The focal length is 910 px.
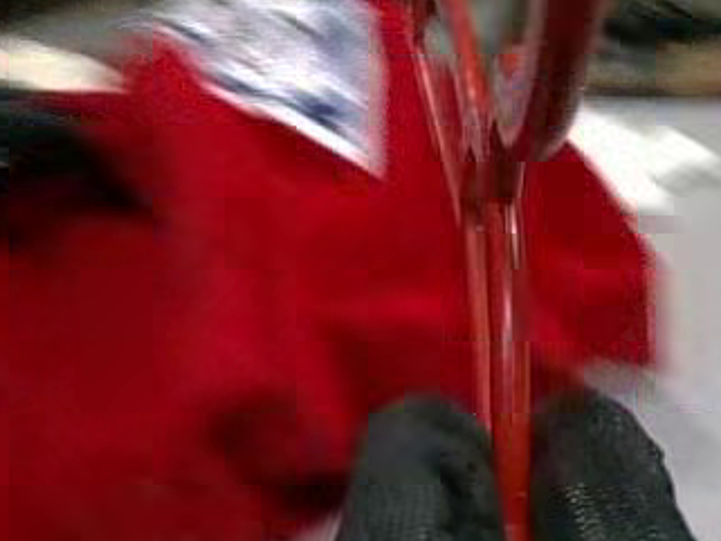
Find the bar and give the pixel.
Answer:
(499, 178)

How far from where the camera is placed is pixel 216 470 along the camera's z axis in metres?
0.257

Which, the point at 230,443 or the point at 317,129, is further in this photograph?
the point at 317,129

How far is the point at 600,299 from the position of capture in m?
0.323

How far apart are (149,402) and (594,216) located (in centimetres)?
17.4

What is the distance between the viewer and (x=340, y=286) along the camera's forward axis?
1.003ft

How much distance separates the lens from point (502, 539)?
6.6cm

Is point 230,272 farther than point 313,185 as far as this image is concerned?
No

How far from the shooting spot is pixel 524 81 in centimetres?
6.6

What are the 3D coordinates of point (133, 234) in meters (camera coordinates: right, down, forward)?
(-0.071, -0.010, 0.299)

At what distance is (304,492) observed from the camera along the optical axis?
0.957 ft

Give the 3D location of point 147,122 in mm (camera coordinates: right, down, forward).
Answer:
(-70, -48, 316)

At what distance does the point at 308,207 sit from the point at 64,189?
0.079 m

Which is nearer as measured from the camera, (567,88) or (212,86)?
(567,88)

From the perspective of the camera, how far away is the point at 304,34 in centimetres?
39.0

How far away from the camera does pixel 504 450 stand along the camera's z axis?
78mm

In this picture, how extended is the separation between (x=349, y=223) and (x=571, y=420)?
0.799ft

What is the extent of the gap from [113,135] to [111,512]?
12.4cm
